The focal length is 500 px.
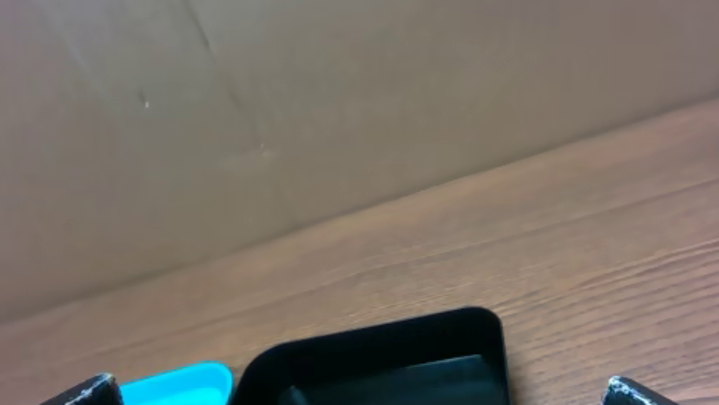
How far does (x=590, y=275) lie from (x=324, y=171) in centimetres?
34.1

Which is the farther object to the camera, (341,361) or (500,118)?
(500,118)

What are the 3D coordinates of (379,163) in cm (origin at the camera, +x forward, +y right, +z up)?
(61.5, 2.5, 4.8)

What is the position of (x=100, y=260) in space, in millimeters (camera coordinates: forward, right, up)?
(697, -366, -81)

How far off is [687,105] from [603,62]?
11.9cm

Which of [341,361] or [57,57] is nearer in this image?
[341,361]

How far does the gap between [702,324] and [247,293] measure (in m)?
0.422

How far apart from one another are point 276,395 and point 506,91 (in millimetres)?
410

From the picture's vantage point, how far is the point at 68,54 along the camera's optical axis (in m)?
0.560

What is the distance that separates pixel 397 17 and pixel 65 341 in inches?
22.25

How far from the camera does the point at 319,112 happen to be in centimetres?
58.5

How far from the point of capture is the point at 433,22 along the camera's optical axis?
0.537m

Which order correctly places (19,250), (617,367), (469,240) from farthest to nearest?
(19,250) > (469,240) > (617,367)

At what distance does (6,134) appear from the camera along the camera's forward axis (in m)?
0.611

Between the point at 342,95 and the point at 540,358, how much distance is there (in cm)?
36.5

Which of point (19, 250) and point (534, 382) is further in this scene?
point (19, 250)

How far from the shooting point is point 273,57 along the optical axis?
556 mm

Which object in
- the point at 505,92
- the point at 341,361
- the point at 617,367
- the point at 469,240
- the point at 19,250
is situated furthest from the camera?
the point at 19,250

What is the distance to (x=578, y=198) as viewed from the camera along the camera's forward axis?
0.482 meters

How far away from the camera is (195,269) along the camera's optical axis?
0.673 metres

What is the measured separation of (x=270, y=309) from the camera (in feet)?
1.667

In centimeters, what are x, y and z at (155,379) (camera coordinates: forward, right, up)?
(43.7, -18.2, -15.8)

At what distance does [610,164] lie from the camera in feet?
1.694
